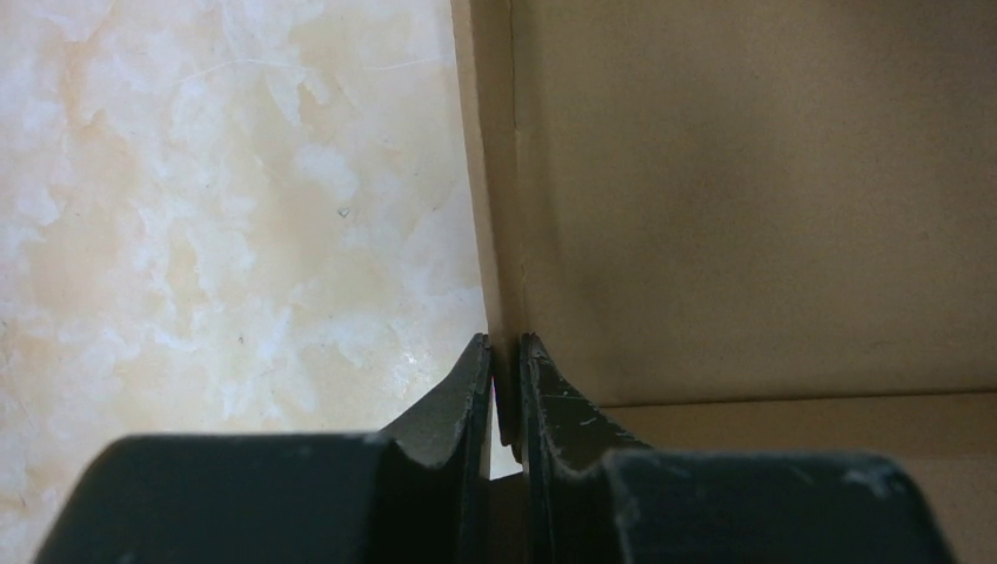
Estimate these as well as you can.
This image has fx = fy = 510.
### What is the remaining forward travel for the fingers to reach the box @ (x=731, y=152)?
3.7 cm

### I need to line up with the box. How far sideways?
right 6.2 cm

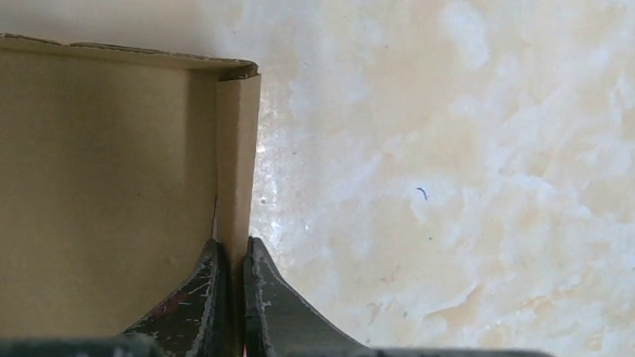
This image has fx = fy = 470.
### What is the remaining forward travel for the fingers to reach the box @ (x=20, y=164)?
0.9 cm

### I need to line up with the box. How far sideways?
left 6.1 cm

